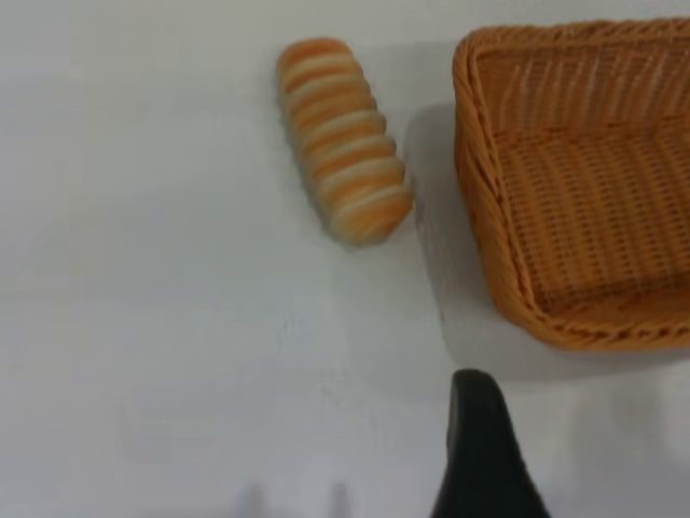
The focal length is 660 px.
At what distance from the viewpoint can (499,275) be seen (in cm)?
36.4

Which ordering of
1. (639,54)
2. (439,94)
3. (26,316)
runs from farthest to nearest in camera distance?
(439,94) > (639,54) > (26,316)

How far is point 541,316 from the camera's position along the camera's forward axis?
344 mm

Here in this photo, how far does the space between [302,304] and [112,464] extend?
0.14 meters

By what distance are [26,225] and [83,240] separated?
3.5cm

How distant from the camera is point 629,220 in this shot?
470 mm

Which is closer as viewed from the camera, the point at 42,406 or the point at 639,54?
the point at 42,406

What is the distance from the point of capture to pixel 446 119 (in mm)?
489

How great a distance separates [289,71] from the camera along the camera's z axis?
445 millimetres

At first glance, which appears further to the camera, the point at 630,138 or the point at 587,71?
the point at 630,138

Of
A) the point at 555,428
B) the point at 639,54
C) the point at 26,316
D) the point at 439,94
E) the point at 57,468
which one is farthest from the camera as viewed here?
the point at 439,94

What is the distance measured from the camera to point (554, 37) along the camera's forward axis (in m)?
0.42

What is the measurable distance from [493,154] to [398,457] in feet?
0.61

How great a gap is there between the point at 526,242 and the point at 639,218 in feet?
0.29

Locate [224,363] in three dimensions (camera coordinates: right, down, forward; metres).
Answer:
(-0.077, 0.058, 0.401)

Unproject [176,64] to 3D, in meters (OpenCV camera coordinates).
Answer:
(-0.124, -0.143, 0.470)

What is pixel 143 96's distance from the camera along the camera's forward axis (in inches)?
17.98

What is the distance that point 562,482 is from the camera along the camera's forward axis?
0.41 m

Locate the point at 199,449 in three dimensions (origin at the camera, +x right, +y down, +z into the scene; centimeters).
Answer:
(-8.8, 10.5, 38.2)

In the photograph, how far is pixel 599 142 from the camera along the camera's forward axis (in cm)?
49.3

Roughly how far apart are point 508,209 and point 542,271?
0.10 m

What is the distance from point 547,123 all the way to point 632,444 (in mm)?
226

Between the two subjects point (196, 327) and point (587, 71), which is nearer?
point (196, 327)
